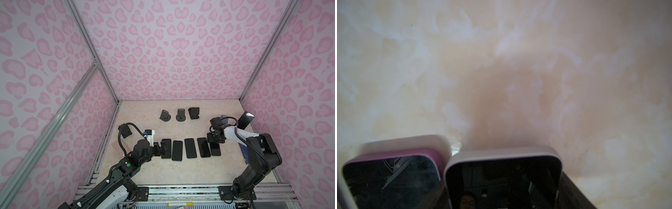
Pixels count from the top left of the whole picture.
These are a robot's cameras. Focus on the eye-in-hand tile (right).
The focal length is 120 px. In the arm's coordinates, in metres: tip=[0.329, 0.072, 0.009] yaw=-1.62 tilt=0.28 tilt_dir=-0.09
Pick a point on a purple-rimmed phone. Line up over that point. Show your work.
Purple-rimmed phone: pixel (391, 177)
Going straight down, the gripper lands at: (502, 168)
Offset right in the image ~ -0.081 m
Offset up in the image ~ 0.003 m
Image right, in the arm's axes = (cos(yaw), sin(yaw)) = (cos(-1.62), sin(-1.62)) = (-0.049, -0.999)
Image up, in the arm's axes = (-sin(yaw), cos(yaw)) = (0.999, -0.049)
Move = offset right * image right + offset up * image up = -0.081 * (-0.049, -0.999) + 0.003 * (0.999, -0.049) = (0.007, 0.081) m
Goal = tip + move = (0.329, 0.072) + (0.007, 0.081) = (0.336, 0.153) m
Distance to move = sqrt(0.007**2 + 0.081**2) = 0.081 m
Lined up already (within 0.02 m)? 0.081 >= 0.02, so no
